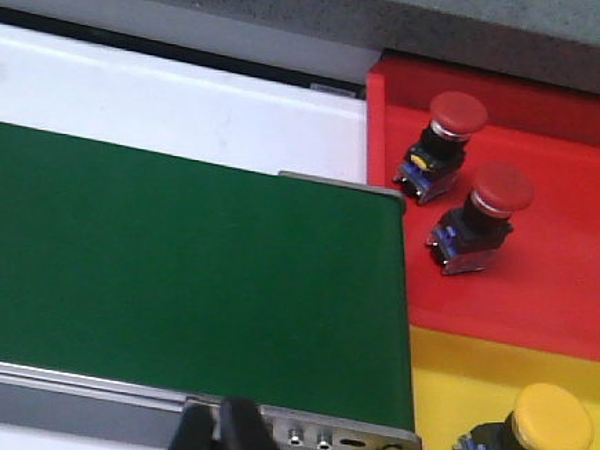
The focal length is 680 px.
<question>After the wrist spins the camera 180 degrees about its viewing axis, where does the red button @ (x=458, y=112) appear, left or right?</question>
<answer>Left</answer>
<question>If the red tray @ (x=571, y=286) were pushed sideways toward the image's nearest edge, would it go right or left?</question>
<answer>Right</answer>
